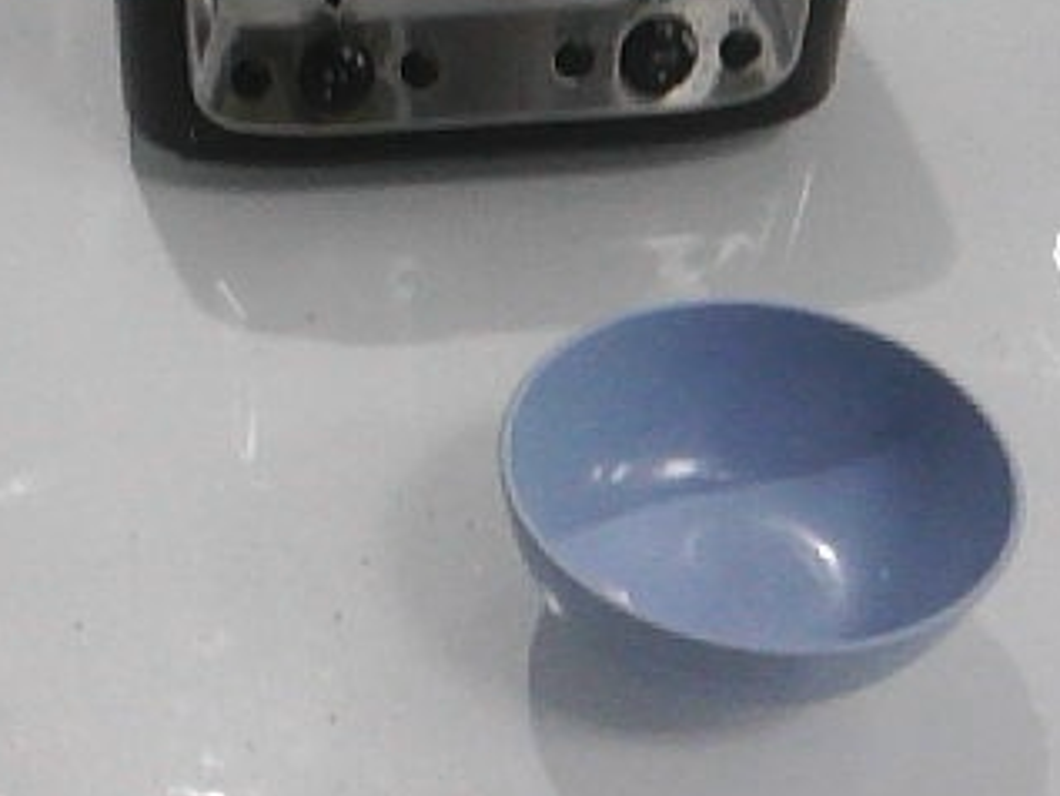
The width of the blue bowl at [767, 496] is 13.1 cm.
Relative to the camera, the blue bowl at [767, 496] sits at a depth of 48.6 cm.
